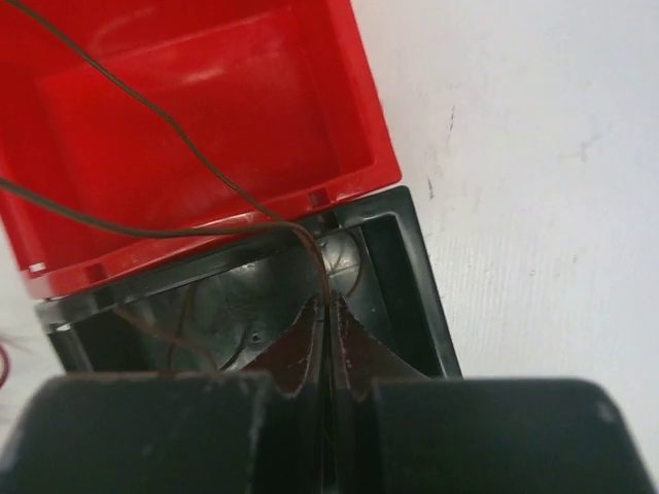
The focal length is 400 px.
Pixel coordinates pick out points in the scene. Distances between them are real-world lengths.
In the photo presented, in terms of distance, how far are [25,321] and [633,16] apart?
39.9cm

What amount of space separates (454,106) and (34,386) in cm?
29.2

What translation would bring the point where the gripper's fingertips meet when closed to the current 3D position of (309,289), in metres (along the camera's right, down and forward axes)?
(-0.011, 0.004, 0.083)

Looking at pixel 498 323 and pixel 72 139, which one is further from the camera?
pixel 498 323

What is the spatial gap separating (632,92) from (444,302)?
17.5 cm

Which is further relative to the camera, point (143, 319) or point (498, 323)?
point (498, 323)

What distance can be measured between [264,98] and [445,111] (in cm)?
10.6

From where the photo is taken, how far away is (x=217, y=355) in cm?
23.2

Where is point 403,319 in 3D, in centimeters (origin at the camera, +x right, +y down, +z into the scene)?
(3.7, 3.4, 20.6)

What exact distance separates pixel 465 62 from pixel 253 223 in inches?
6.68

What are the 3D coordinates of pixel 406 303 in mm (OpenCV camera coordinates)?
(35, 23, 185)

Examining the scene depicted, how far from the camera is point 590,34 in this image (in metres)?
0.24

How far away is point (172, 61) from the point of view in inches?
8.40

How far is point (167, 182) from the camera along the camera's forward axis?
0.22 metres

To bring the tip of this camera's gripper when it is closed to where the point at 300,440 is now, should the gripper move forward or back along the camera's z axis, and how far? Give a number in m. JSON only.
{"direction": "back", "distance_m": 0.098}

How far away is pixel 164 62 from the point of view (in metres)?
0.21

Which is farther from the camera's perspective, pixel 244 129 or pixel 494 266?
pixel 494 266

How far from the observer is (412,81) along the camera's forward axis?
23.3cm

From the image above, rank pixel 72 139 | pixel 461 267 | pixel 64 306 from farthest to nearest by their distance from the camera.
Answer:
pixel 461 267 → pixel 72 139 → pixel 64 306

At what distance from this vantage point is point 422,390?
3.3 cm

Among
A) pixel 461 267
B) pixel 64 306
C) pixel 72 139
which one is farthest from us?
pixel 461 267

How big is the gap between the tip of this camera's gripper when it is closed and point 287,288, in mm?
86

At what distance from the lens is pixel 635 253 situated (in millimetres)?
259

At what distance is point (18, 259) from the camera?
0.17 metres

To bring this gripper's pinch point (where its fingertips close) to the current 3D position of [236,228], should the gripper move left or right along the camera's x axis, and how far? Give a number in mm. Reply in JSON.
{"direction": "left", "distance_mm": 33}

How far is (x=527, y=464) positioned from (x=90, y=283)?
0.520 ft

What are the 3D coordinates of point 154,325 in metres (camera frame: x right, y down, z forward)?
(-0.100, 0.041, 0.226)
